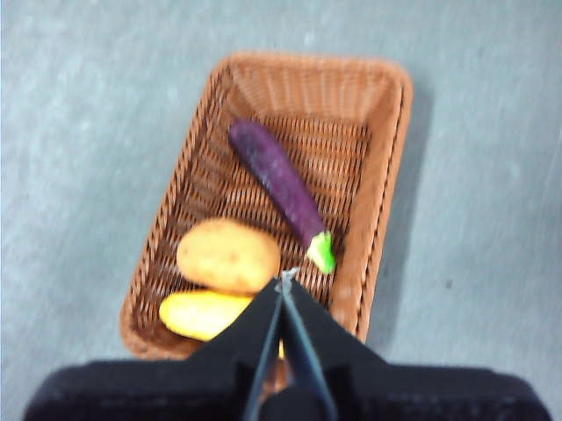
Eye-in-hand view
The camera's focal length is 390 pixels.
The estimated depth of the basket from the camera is twelve inches.
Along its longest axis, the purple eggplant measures six inches.
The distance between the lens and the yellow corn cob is twelve inches.
